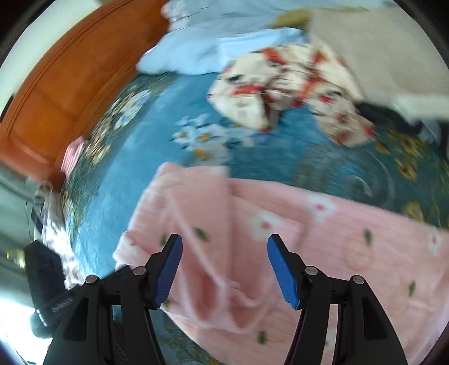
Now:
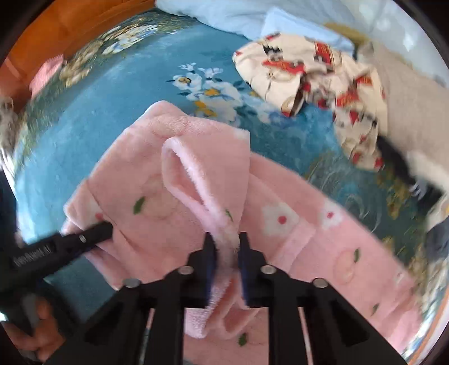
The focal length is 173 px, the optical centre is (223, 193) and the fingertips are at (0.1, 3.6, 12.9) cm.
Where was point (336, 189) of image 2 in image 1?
[330, 178]
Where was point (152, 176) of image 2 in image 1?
[169, 217]
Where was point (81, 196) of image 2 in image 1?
[125, 244]
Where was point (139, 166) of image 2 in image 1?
[159, 213]
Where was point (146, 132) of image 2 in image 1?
[158, 189]
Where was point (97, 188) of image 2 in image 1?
[135, 236]
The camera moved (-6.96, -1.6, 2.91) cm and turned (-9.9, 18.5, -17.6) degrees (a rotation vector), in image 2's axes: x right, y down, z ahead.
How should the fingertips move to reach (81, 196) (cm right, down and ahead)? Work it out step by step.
In image 1: (125, 244)
Lens distortion: too large to triangulate
Depth by eye ≈ 12.9 cm
Right of the camera ≈ -14.2 cm
Down from the camera ≈ 0.4 cm
Offset = (right, down, depth) - fingertips = (-14.2, 0.4, 12.9) - (0.1, 3.6, 12.9) = (-14.3, -3.2, 0.0) cm
Would closing now pinch that exact spot? no
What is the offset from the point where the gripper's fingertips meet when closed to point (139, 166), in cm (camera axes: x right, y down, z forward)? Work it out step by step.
In image 1: (159, 213)
Lens distortion: small
With the camera's turn undone = (159, 213) rotated by (9.9, -18.5, 17.6) degrees = (85, 150)
Shift in x = 85 - 139 = -54 px
Pixels from centre = 85 - 223 = -138 px
Depth = (focal length × move right - pixels from centre × move ahead) / shift = (173 × (-6.96) - (-138) × 2.91) / (-54) = (-1204.08 - (-401.58)) / (-54) = -802.5 / (-54) = 14.9 cm
Right of the camera ≈ -8.0 cm
Down from the camera ≈ -2.6 cm
Offset = (right, down, depth) - fingertips = (-8.0, -2.6, 14.9) - (0.1, 3.6, 12.9) = (-8.1, -6.2, 2.0) cm
Would closing now pinch that exact spot? no
